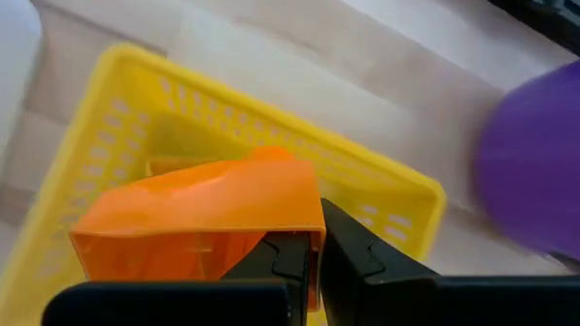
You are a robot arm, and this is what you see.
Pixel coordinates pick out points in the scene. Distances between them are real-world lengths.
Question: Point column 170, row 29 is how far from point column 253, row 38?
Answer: About 1.8 in apart.

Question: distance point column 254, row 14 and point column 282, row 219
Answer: That's roughly 5.6 in.

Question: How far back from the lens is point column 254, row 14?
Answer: 7.2 in or so.

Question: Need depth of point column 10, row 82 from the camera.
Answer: The depth is 6.1 in.

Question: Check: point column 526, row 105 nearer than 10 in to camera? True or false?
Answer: true

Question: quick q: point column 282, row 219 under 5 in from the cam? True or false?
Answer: true

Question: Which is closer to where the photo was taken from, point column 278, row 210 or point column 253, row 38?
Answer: That's point column 278, row 210.

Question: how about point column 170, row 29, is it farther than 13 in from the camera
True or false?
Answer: false

